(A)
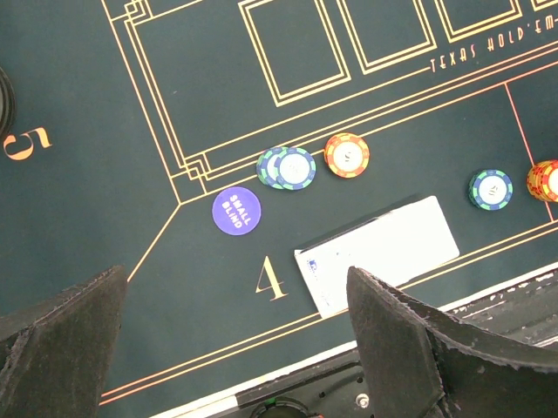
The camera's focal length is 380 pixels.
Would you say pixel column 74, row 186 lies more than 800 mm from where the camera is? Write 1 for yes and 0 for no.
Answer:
0
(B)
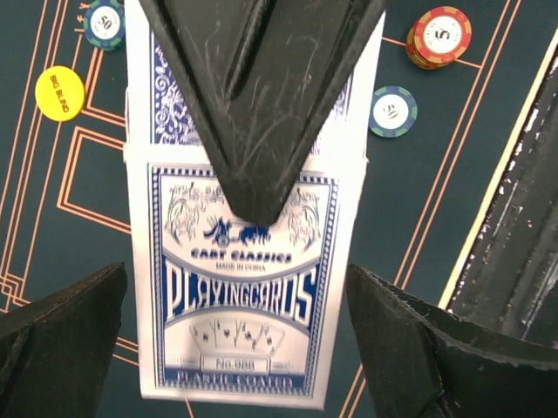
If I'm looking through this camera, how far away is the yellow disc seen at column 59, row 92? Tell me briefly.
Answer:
Somewhere near 323 mm.
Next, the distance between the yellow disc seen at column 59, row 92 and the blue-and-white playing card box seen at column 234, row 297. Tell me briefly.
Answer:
That's roughly 308 mm.
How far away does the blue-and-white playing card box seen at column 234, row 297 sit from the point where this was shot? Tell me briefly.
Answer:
I'd say 112 mm.
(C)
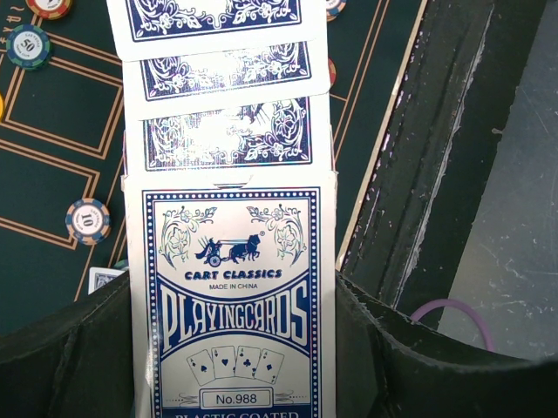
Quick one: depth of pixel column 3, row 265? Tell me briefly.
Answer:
340 mm or so.
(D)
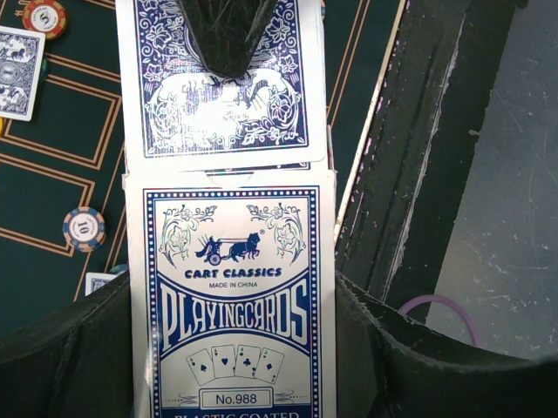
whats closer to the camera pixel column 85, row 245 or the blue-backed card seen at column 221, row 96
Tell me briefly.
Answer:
The blue-backed card seen at column 221, row 96.
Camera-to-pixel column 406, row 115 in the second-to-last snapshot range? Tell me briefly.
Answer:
It's roughly 382 mm from the lens.
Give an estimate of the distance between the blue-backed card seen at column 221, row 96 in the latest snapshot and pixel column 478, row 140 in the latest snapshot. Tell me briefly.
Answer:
~371 mm
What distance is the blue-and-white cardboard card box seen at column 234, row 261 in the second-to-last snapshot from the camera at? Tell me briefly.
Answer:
Estimated at 114 mm.
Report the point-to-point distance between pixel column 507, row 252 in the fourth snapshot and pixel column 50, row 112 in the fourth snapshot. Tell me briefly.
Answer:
Somewhere around 494 mm.
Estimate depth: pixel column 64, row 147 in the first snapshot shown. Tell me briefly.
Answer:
Approximately 352 mm.
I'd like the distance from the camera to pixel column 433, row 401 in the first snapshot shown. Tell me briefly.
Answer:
About 79 mm from the camera.
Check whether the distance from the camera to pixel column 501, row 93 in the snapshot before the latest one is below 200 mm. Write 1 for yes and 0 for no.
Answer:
0
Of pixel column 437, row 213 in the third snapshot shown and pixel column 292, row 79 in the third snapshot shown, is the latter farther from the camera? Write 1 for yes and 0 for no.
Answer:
0
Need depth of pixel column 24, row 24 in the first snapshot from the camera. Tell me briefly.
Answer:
345 mm.
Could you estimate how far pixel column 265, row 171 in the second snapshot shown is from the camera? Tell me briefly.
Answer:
Roughly 95 mm from the viewpoint.
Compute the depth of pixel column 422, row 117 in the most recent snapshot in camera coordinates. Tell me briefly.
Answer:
It's 404 mm away.
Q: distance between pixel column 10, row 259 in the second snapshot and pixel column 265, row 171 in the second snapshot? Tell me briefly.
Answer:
roughly 368 mm
